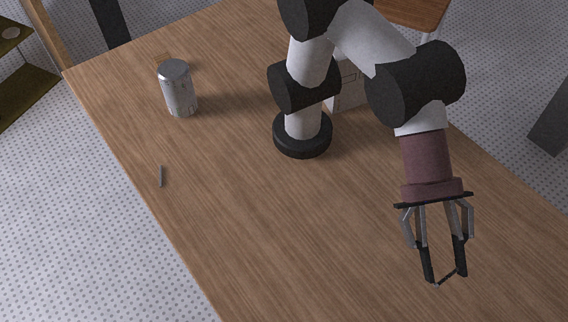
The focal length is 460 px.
Tell me the distance between the camera and the can at (177, 87). [cm] Tell me briefly.
94.8 cm from the camera.

Tell me the distance between the camera and the spot at (191, 72). [cm] Tell me briefly.
111.0 cm from the camera.

Tell me the distance between the camera and the spot at (501, 133). [cm] Tell me briefly.
211.1 cm from the camera.

Tell me the distance between the camera and the spot at (159, 72). [cm] Tell me briefly.
93.9 cm from the camera.

Tell me the distance between the camera and the spot at (156, 47). [cm] Tell me briefly.
116.3 cm from the camera.

